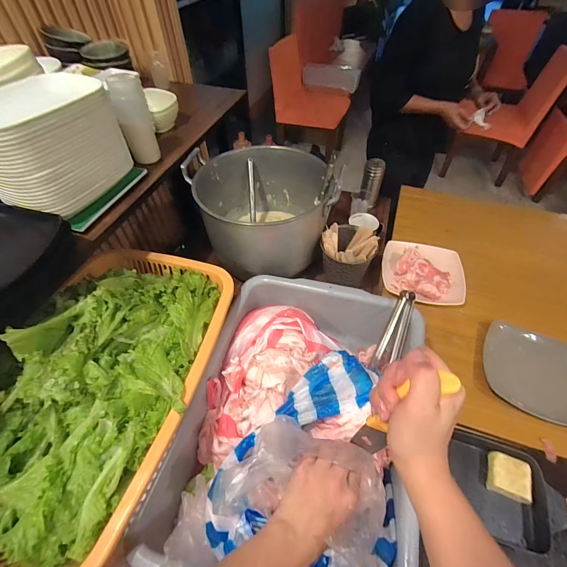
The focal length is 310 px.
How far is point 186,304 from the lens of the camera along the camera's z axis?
0.581 metres

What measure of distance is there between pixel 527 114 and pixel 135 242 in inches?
90.66

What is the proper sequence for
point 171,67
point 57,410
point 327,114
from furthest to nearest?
point 327,114 → point 171,67 → point 57,410

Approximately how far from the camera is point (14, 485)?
396 mm

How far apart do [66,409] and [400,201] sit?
3.457ft

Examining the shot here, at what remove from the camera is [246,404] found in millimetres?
518

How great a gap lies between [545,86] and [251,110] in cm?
172.6

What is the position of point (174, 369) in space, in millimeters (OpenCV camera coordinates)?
(-179, 140, 508)

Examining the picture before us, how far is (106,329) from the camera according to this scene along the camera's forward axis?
0.504 metres

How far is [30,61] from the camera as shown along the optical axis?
555 millimetres

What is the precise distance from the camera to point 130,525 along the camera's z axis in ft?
1.360

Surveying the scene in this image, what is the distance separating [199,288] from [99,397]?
9.96 inches

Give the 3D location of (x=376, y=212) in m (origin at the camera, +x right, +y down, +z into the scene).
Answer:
(0.310, -0.235, 1.030)

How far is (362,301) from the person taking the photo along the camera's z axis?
0.633 m

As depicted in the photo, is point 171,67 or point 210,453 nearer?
point 210,453

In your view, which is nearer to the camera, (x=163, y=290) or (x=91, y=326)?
(x=91, y=326)

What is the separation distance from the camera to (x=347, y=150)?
8.327ft

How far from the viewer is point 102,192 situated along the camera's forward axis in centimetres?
58.6

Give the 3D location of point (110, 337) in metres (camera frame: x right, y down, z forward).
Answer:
(-0.282, 0.088, 0.503)

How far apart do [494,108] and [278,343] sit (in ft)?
3.586

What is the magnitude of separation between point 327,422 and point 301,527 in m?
0.156

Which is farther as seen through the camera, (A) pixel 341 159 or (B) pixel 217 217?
(A) pixel 341 159

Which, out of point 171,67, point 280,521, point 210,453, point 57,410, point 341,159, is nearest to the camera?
point 280,521
